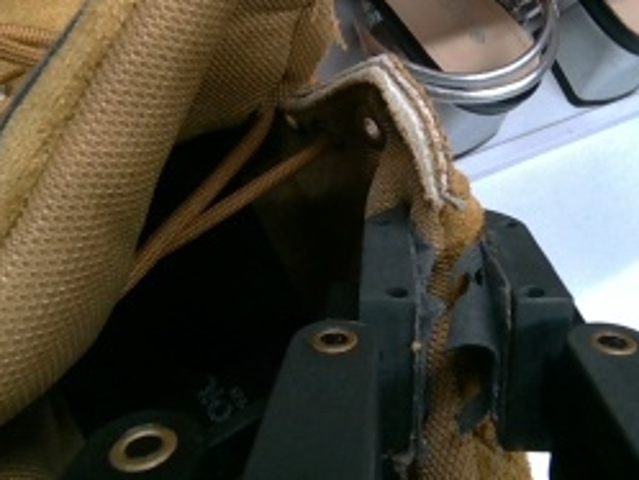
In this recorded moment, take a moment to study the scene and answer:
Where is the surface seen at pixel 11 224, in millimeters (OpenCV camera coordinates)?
(-31, -2, 62)

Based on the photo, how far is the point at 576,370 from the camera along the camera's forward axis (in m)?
0.065

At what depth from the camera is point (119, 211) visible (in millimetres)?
67

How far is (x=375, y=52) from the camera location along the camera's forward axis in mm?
197

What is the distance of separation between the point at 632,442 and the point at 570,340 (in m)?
0.019

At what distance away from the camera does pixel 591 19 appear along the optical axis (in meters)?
0.246

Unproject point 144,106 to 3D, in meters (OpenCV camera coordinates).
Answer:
(-0.019, -0.015, 0.065)

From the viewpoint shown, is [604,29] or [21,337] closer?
[21,337]

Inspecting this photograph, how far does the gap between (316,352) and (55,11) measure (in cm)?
15.8

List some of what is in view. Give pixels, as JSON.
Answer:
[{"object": "held boot", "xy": [232, 109]}]

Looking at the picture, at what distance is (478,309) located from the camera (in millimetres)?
82

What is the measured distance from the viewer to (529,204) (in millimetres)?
267

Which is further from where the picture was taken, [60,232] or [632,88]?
[632,88]

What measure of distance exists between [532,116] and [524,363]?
0.748ft

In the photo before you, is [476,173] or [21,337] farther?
[476,173]

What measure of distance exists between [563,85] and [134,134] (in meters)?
0.270

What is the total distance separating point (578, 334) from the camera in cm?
6.9

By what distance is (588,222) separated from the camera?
0.270 metres
